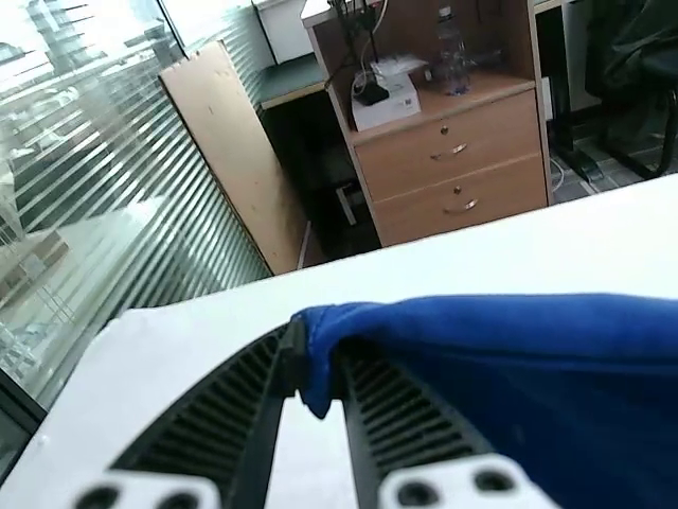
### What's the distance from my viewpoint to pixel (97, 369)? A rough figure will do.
Pixel (97, 369) sits 66 cm from the camera.

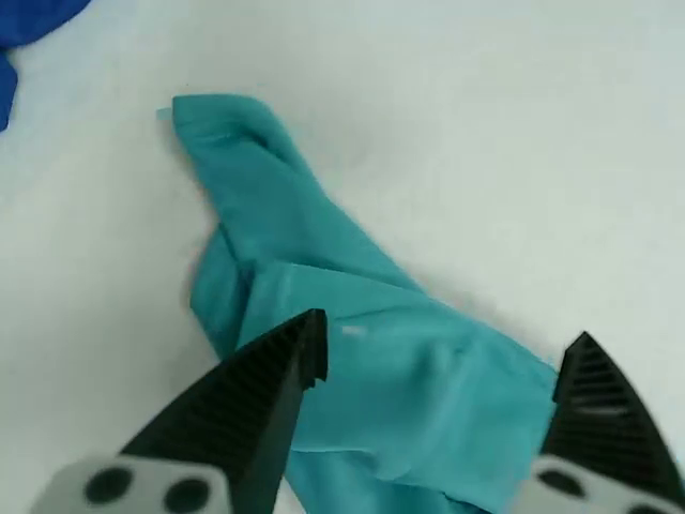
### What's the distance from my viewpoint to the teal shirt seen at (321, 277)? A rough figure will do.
The teal shirt seen at (321, 277) sits 21 cm from the camera.

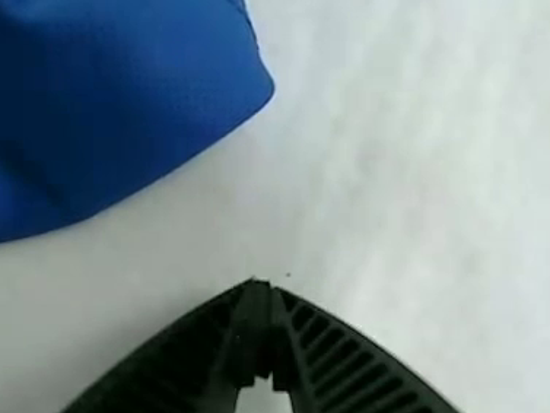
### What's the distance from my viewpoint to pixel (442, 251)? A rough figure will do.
Pixel (442, 251) sits 13 cm from the camera.

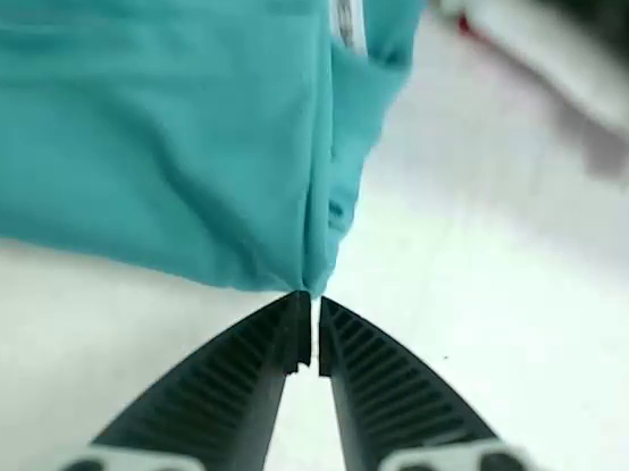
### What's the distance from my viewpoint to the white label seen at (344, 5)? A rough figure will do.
The white label seen at (344, 5) sits 14 cm from the camera.

